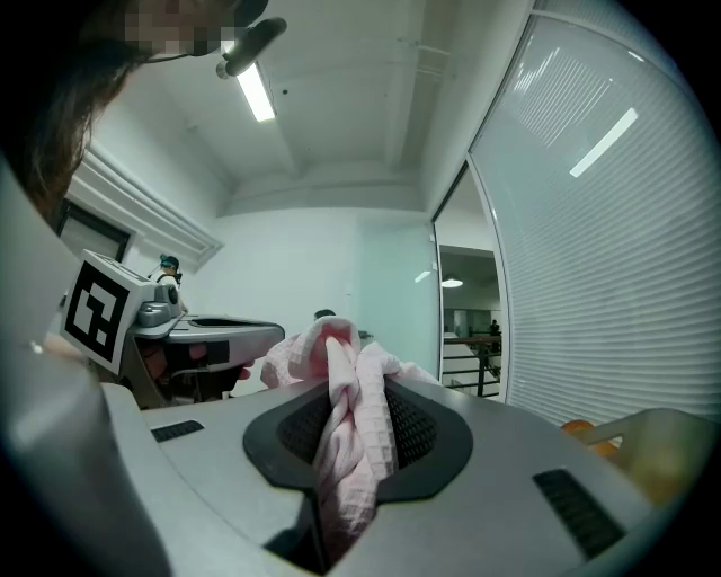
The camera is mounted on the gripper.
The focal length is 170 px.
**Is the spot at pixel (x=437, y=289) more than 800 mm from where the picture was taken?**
Yes.

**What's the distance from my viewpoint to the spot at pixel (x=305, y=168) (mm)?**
2257 mm.

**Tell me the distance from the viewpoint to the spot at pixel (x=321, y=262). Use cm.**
185.6 cm.

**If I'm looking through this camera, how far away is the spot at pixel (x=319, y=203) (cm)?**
206.8 cm.

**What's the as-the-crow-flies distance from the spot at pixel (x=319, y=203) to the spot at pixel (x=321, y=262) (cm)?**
86.1 cm.

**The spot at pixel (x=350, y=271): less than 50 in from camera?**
No.

